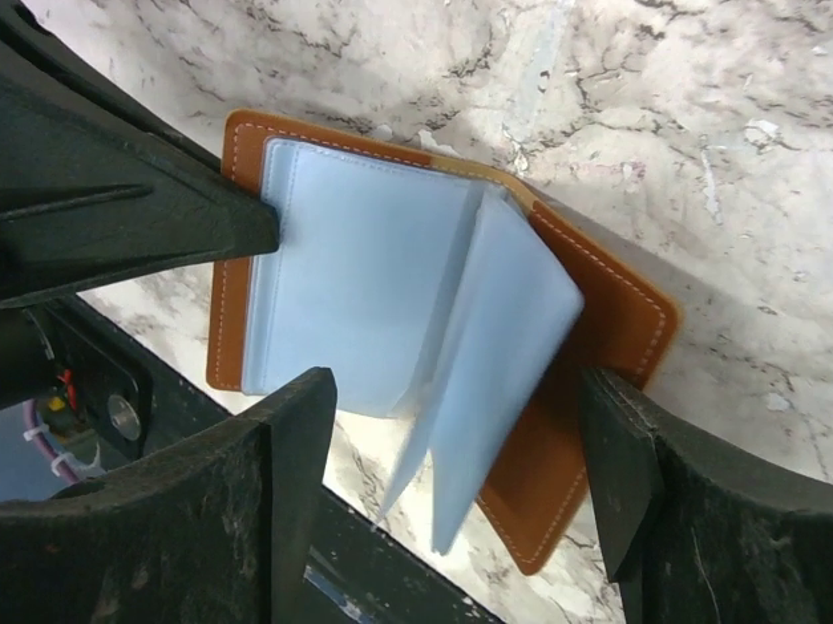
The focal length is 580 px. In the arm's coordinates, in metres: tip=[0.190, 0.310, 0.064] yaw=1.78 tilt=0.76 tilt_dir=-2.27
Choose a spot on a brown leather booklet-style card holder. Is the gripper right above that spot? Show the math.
Brown leather booklet-style card holder: pixel (626, 325)
Where the gripper would land: (483, 362)
Offset right in the picture ~ 0.035 m
Offset up in the picture ~ 0.012 m
Picture right, in the arm's axes = (cos(yaw), sin(yaw)) = (cos(1.78), sin(1.78)) = (-0.208, 0.978)
Picture up, in the arm's axes = (-sin(yaw), cos(yaw)) = (-0.978, -0.208)
Move = offset right * picture right + offset up * picture up = 0.035 * (-0.208, 0.978) + 0.012 * (-0.978, -0.208) = (-0.019, 0.032) m
Goal = tip + move = (0.190, 0.310) + (-0.019, 0.032) = (0.171, 0.342) m
Length of the move = sqrt((-0.019)**2 + 0.032**2) = 0.037 m
Lined up (within 0.02 m)? 0.037 >= 0.02, so no
